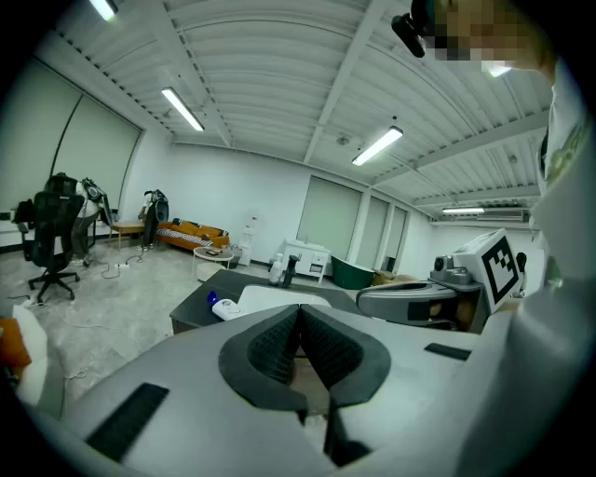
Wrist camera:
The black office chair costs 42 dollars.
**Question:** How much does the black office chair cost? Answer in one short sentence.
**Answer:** The black office chair costs 42 dollars.

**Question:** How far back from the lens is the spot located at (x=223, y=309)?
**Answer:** The spot located at (x=223, y=309) sits about 0.38m away.

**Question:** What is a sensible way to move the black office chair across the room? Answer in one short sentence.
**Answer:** Hold it by the backrest and roll it slowly on its wheels, steering clear of any cables on the floor.

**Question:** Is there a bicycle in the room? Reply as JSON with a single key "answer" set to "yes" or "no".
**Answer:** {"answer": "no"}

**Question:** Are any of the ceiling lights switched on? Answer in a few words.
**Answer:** Yes, they are lit.

